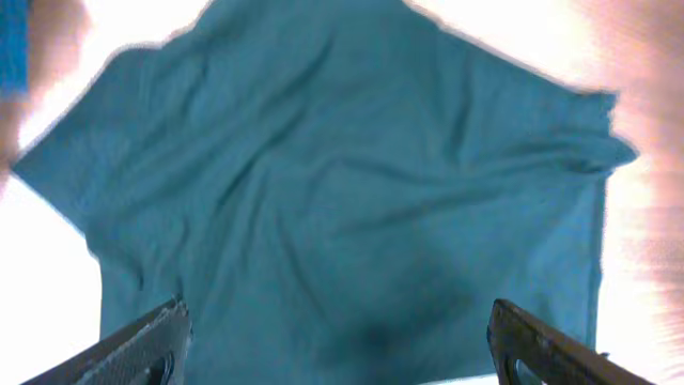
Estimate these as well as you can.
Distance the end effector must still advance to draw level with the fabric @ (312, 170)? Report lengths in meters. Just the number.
0.226
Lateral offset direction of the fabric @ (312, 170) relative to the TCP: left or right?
left
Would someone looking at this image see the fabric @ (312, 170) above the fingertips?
yes
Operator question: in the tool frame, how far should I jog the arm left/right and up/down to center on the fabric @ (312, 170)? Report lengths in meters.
left by 0.028; down by 0.050
